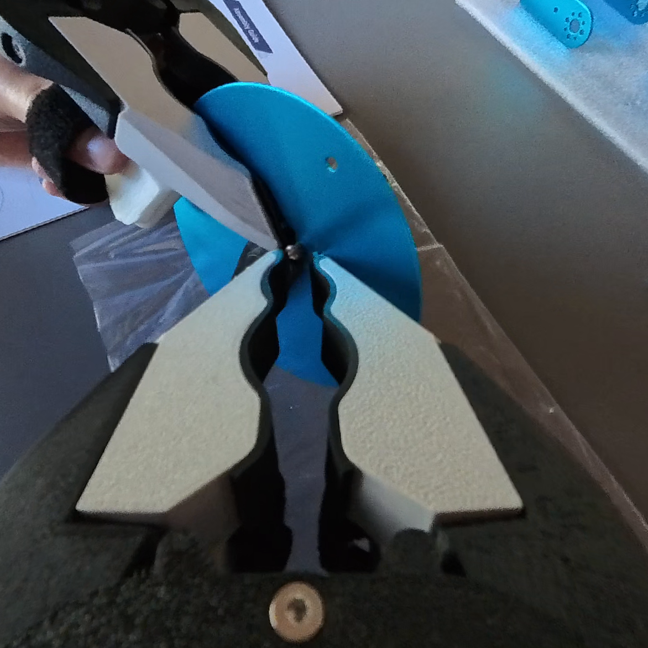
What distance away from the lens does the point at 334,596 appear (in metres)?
0.053

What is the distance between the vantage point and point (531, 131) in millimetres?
271

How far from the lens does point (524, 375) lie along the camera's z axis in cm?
21.0

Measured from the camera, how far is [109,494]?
66mm

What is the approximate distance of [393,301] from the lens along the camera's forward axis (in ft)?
0.450

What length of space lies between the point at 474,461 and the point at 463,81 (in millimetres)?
289

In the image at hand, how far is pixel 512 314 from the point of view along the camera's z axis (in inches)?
8.75

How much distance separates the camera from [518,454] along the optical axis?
2.92 inches

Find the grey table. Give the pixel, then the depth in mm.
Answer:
(493, 147), 265 mm

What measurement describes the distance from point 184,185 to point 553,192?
208mm

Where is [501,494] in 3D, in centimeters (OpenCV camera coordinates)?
(2.6, 2.5, 6.8)

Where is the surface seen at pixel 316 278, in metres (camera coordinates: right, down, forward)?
(-0.002, -0.014, 0.125)

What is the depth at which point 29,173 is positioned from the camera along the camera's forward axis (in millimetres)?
251

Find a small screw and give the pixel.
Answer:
(293, 249)
